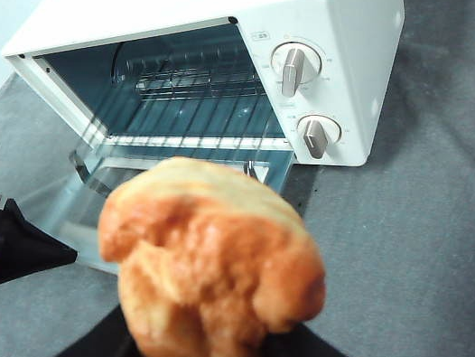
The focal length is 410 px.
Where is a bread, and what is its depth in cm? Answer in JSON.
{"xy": [213, 271], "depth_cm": 7.6}
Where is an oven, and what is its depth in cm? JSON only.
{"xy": [334, 27], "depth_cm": 26.2}
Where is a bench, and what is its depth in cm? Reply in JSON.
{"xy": [405, 271], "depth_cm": 32.9}
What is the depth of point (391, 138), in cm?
40.2
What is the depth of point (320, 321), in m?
0.34
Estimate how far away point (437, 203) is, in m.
0.35
